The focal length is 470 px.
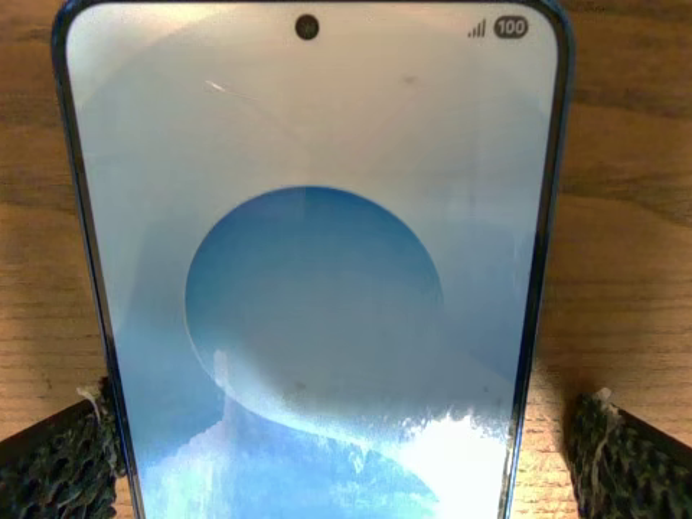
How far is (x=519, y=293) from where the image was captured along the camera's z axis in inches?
3.31

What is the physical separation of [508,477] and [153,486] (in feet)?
0.243

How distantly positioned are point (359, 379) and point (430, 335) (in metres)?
0.016

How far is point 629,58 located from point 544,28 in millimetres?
15

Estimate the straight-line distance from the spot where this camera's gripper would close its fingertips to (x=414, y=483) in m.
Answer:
0.018

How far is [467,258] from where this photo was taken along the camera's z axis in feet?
0.268

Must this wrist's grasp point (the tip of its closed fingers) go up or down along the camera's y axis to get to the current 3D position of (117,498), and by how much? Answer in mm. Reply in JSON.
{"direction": "down", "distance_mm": 18}

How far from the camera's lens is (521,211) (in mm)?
79

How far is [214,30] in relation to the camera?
0.071m

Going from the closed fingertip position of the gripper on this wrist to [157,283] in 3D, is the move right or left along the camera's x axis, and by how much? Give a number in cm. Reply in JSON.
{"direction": "left", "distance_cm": 3.5}

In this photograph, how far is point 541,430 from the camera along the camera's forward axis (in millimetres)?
96

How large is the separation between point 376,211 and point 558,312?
0.040 m

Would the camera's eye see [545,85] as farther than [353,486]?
No

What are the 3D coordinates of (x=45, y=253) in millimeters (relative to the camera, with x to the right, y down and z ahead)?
(-55, -1, 87)

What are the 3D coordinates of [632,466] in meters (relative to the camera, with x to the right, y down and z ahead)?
(0.049, 0.036, 0.079)

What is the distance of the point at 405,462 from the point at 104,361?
6.4 centimetres

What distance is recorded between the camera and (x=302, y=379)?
8.9cm

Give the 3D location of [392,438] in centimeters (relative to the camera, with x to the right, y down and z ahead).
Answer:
(0.9, 3.6, 9.2)

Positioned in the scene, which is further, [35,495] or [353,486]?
[353,486]

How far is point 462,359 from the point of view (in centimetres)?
8.7

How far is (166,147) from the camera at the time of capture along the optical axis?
0.077 m

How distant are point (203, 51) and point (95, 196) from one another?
0.031m

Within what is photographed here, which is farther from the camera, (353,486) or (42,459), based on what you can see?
(353,486)

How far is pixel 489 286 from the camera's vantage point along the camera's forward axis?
8.3 centimetres

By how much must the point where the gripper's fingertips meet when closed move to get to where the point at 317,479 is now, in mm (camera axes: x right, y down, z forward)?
(-7, 11, 0)
